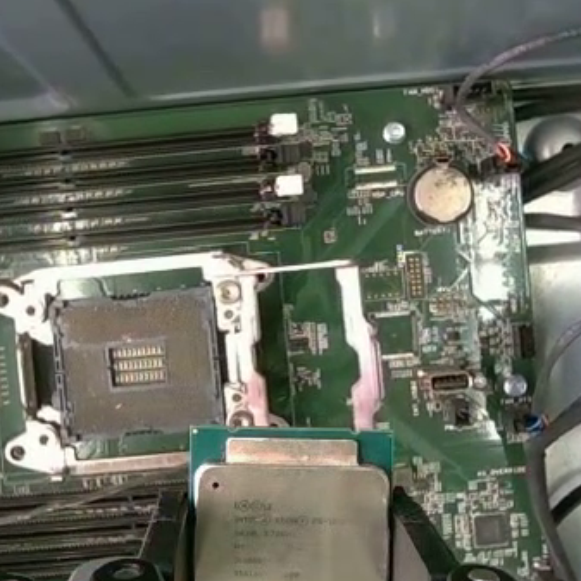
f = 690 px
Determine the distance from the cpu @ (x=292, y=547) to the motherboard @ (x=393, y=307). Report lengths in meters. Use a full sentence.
The distance of the cpu from the motherboard is about 0.119 meters.
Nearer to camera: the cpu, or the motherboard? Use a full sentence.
Of the cpu and the motherboard, the camera is closer to the cpu.
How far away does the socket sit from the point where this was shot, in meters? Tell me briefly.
The depth of the socket is 0.246 meters.
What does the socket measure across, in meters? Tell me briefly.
The socket is approximately 0.059 meters in width.
